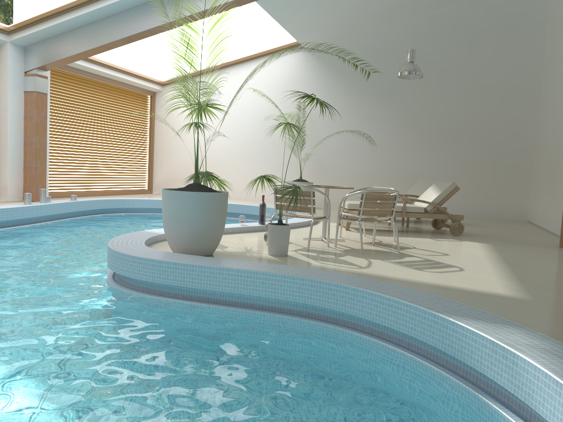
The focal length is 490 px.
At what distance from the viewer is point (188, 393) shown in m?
2.46

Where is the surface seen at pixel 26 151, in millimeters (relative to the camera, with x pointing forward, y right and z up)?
(9754, -5098, 1193)

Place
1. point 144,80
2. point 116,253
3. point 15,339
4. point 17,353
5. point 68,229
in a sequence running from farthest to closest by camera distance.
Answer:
point 144,80, point 68,229, point 116,253, point 15,339, point 17,353

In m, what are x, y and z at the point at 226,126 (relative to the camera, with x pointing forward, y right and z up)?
(13.75, -1.56, 2.39)

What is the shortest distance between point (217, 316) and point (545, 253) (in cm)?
467

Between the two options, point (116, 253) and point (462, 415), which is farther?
point (116, 253)

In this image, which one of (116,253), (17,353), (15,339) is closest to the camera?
(17,353)

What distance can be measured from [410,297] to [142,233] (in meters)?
3.41

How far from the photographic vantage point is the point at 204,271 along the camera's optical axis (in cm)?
402

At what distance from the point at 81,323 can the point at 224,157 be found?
10.7 m

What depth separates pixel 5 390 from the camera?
7.83ft

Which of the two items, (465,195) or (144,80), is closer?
(465,195)

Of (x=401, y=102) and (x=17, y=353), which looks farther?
(x=401, y=102)

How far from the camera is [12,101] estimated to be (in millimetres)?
9448

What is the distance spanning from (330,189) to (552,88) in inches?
217

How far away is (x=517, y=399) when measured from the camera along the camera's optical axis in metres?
2.46

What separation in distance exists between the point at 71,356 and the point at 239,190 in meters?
11.0

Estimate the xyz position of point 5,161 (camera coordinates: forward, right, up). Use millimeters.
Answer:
(9450, -5344, 954)

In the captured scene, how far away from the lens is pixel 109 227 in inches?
338

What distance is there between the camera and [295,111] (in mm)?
13083

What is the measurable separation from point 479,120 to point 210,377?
10814 millimetres

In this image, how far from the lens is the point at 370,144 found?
1251 cm

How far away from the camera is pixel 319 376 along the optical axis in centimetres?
275
